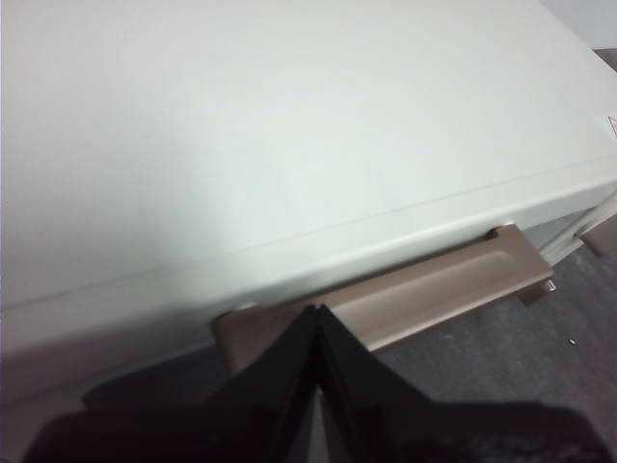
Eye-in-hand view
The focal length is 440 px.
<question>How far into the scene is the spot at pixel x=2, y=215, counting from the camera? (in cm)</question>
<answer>The spot at pixel x=2, y=215 sits about 12.4 cm away.</answer>
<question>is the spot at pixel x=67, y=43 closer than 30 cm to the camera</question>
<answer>Yes</answer>
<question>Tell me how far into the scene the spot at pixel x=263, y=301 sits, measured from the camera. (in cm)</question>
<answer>13.9 cm.</answer>
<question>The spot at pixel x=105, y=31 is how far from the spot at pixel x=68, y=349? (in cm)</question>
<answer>Just about 13.1 cm.</answer>
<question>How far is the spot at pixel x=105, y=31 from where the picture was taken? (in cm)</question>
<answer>17.9 cm or so.</answer>
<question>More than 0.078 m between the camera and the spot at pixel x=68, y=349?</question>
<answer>Yes</answer>
